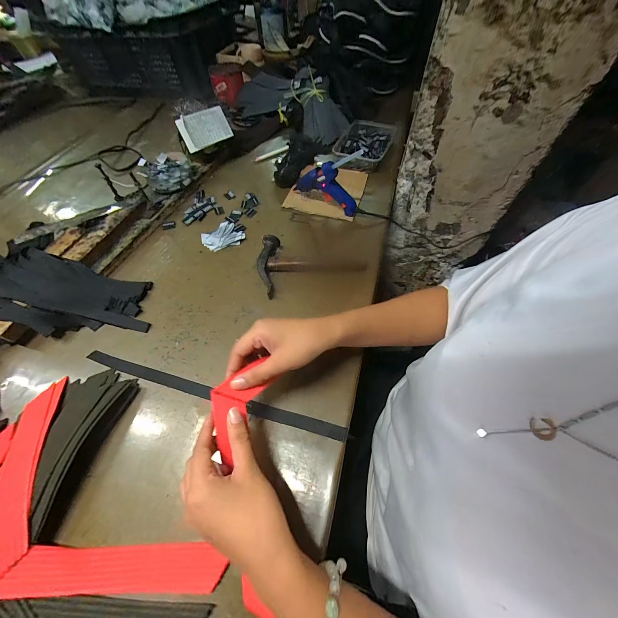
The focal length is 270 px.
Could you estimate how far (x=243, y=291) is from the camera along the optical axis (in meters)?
0.454

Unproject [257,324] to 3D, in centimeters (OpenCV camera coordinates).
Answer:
(-5.6, 1.7, 29.2)

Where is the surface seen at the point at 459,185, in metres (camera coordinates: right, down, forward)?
(0.274, -0.224, 0.489)

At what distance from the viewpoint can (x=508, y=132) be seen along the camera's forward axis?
1.340 feet

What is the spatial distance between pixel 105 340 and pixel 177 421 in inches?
7.19

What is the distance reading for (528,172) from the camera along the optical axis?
0.447 meters

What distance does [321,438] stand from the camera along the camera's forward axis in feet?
1.080

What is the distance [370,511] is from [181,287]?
46.4cm

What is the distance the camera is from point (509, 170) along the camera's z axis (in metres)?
0.447

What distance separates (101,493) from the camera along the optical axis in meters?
0.306

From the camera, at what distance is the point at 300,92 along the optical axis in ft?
2.461

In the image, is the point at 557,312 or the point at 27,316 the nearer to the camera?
the point at 557,312

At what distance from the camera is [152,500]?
0.301 meters

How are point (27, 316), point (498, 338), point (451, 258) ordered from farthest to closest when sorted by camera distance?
point (451, 258)
point (27, 316)
point (498, 338)

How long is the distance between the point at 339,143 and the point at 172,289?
534 millimetres

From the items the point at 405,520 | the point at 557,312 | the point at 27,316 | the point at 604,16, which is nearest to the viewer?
the point at 557,312

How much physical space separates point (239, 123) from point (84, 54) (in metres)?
0.592

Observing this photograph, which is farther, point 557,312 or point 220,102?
point 220,102

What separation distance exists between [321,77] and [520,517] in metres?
0.935

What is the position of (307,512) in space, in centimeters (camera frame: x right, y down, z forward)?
(-0.2, 21.8, 28.8)

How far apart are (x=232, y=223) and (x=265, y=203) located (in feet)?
0.306

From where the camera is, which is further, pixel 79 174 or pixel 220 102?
pixel 220 102

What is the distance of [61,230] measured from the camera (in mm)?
488
